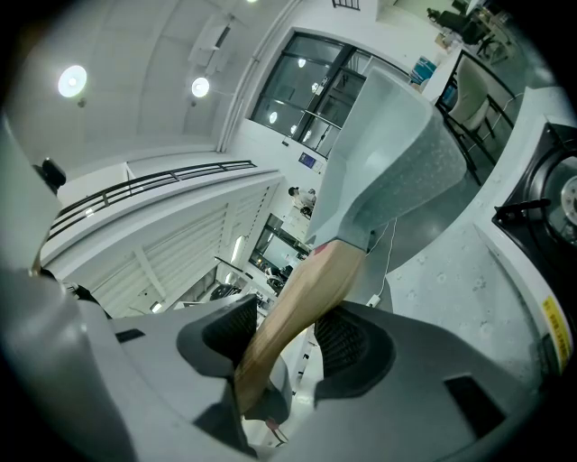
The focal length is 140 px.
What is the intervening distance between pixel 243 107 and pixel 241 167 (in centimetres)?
221.5

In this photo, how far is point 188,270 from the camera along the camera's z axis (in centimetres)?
293.9

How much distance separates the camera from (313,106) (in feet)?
10.197

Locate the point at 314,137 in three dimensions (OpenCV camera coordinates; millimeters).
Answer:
(808, -2704, 3529)

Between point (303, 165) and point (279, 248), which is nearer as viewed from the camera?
point (303, 165)

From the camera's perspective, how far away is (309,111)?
3.195 m

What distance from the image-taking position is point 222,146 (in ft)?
13.556

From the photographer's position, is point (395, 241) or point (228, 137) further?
point (228, 137)

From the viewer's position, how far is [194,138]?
11.538ft

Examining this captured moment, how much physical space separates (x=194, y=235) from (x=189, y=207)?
1148 mm

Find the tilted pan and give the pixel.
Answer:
(397, 161)

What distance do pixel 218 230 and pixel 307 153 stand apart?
323.4 centimetres

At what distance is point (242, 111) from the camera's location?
361.9cm

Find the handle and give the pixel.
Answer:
[303, 301]

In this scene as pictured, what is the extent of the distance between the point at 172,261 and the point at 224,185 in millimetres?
1880

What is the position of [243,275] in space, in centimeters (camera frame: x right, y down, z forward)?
(-48.4, 52.2, 146.1)

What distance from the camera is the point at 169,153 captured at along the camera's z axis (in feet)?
9.080

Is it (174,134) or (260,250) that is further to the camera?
(260,250)

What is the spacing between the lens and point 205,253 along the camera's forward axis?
3.270 meters
